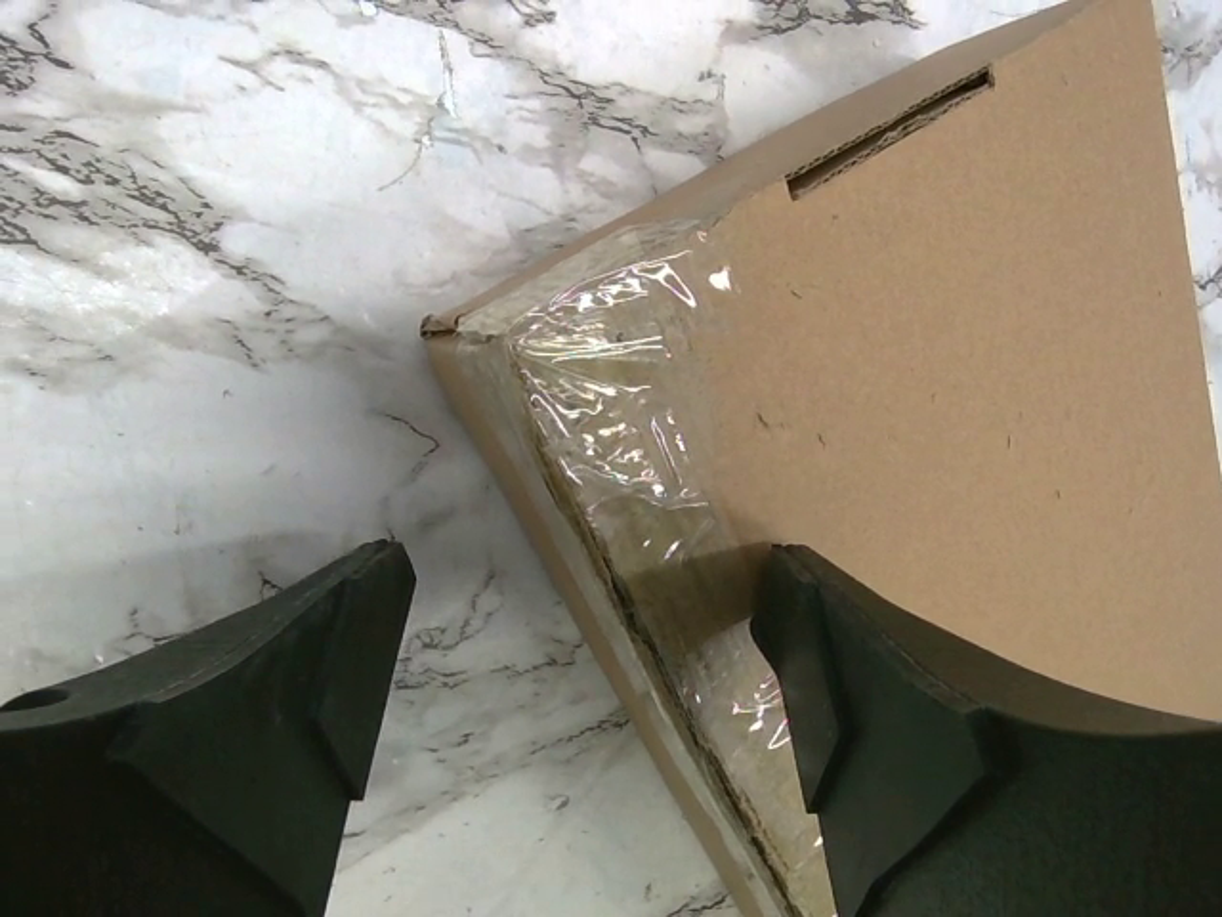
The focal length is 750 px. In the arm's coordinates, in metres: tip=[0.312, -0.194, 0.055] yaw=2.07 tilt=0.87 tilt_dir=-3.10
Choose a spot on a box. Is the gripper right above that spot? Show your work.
Box: at (898, 344)
Spot straight below the gripper: (583, 562)
Gap right in the image ≈ 0.062 m
Gap up in the image ≈ 0.043 m
Image right, in the arm's axes = (cos(yaw), sin(yaw)) = (cos(2.07), sin(2.07)) = (-0.479, 0.878)
Image up, in the arm's axes = (-sin(yaw), cos(yaw)) = (-0.878, -0.479)
Move = gap right × image right + gap up × image up = 0.062 × (-0.479, 0.878) + 0.043 × (-0.878, -0.479) = (-0.067, 0.034) m
Goal = tip + move = (0.312, -0.194) + (-0.067, 0.034) = (0.245, -0.160) m
Distance to move = √((-0.067)² + 0.034²) = 0.075 m
Lined up (within 0.02 m)? 0.075 ≥ 0.02, so no
